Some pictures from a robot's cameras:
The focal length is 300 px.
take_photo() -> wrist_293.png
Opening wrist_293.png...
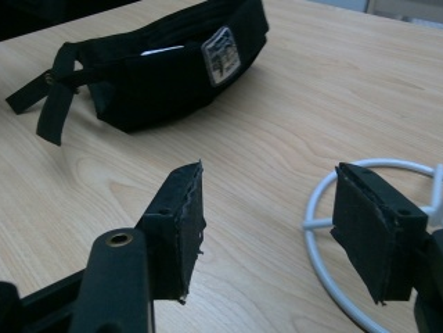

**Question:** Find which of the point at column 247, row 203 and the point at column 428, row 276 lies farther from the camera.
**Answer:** The point at column 247, row 203

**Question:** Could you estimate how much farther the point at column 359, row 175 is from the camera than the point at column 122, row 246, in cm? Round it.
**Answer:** 2 centimeters

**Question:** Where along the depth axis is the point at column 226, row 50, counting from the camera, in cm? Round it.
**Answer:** 23 centimeters

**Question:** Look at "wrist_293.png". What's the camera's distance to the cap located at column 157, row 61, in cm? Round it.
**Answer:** 22 centimeters

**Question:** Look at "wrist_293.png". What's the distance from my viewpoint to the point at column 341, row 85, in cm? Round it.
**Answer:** 31 centimeters

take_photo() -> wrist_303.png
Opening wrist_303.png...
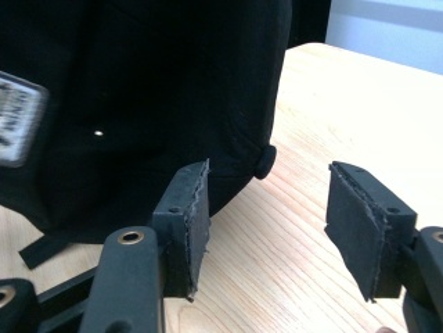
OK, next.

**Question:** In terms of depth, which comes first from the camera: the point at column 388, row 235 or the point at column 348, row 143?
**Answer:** The point at column 388, row 235

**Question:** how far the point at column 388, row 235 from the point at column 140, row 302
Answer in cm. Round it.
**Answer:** 6 centimeters

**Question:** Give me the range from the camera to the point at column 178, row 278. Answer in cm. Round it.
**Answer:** 8 centimeters

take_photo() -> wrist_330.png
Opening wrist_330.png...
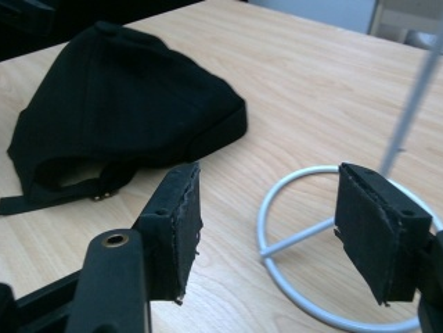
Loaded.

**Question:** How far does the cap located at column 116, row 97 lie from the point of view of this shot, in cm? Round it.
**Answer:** 24 centimeters

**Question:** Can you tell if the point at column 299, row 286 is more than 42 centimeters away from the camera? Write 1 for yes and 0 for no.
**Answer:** 0

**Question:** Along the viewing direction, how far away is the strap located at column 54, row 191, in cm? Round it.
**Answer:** 25 centimeters

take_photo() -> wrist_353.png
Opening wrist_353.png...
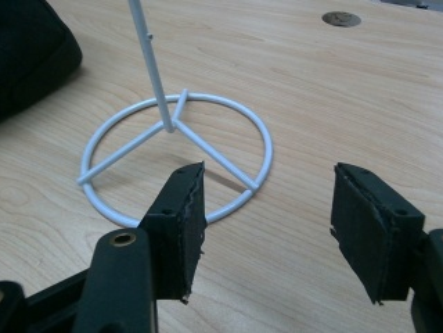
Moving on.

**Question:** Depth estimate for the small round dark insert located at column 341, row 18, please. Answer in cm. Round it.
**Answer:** 37 centimeters

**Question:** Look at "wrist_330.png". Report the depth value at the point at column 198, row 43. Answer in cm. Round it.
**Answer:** 47 centimeters

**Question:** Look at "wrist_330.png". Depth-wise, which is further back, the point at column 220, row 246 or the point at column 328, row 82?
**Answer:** The point at column 328, row 82

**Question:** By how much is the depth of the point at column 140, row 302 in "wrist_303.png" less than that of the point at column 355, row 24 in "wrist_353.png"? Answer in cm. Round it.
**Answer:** 31 centimeters

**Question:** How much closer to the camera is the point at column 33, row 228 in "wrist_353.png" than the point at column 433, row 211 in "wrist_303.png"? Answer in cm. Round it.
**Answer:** 4 centimeters

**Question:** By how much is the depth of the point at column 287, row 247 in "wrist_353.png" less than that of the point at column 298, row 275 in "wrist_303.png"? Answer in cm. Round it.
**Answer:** 3 centimeters

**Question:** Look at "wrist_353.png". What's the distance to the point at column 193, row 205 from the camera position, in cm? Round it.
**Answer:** 8 centimeters

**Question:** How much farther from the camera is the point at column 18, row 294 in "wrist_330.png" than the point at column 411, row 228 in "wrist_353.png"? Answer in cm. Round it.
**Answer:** 13 centimeters

